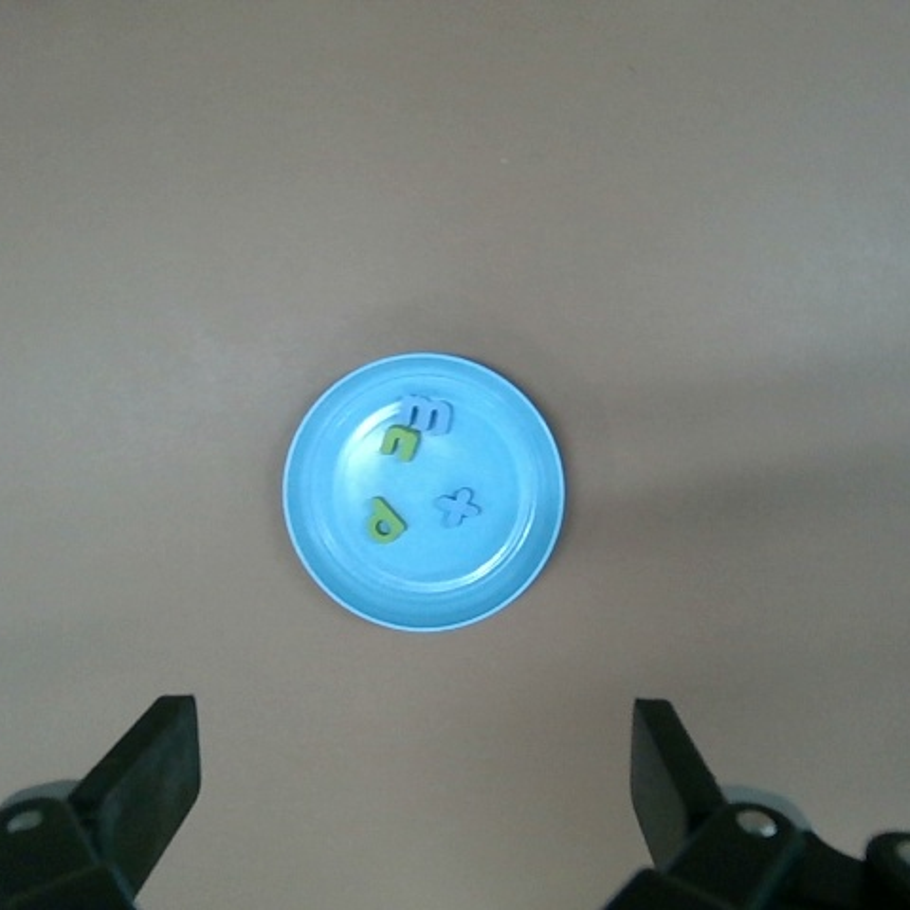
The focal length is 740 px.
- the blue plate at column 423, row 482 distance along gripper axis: 382 millimetres
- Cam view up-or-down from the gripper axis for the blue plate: Up
